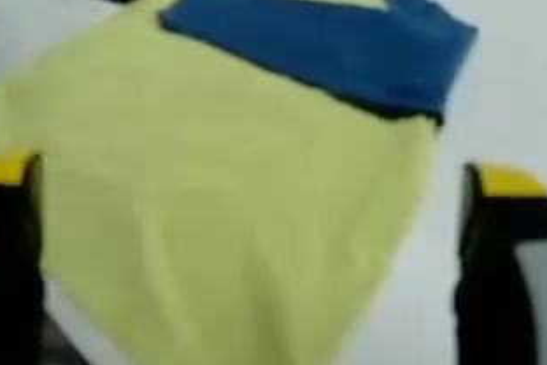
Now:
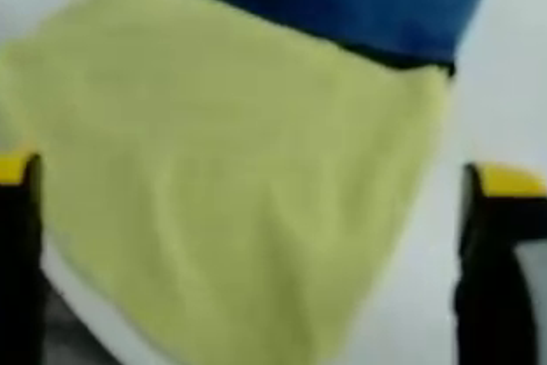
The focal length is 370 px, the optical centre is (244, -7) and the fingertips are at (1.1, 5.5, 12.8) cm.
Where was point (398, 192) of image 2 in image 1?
[384, 242]
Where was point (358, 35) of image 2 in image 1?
[349, 84]
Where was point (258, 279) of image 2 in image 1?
[245, 316]
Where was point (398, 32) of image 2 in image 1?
[389, 81]
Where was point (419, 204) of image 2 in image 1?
[404, 251]
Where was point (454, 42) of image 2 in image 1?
[444, 91]
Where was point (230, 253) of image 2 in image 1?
[218, 289]
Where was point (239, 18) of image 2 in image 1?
[231, 63]
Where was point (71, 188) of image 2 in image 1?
[67, 224]
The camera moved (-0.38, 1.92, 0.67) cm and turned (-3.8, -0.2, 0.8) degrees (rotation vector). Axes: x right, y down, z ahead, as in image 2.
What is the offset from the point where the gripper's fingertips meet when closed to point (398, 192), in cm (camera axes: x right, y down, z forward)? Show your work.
Match in image 1: (384, 242)
Lens distortion: too large to triangulate
Estimated depth ≈ 17.5 cm
Right of the camera ≈ 8.8 cm
Down from the camera ≈ 11.3 cm
From the fingertips = (right, down, depth) − fingertips = (8.8, 11.3, 17.5) − (1.1, 5.5, 12.8) = (7.7, 5.8, 4.7) cm
Would closing now pinch that exact spot? no
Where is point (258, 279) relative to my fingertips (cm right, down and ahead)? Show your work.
Match in image 1: (245, 316)
Lens distortion: too large to triangulate
Estimated depth ≈ 14.5 cm
Right of the camera ≈ 0.7 cm
Down from the camera ≈ 14.4 cm
From the fingertips = (right, down, depth) − fingertips = (0.7, 14.4, 14.5) − (1.1, 5.5, 12.8) = (-0.4, 8.9, 1.7) cm
Would closing now pinch that exact spot? no
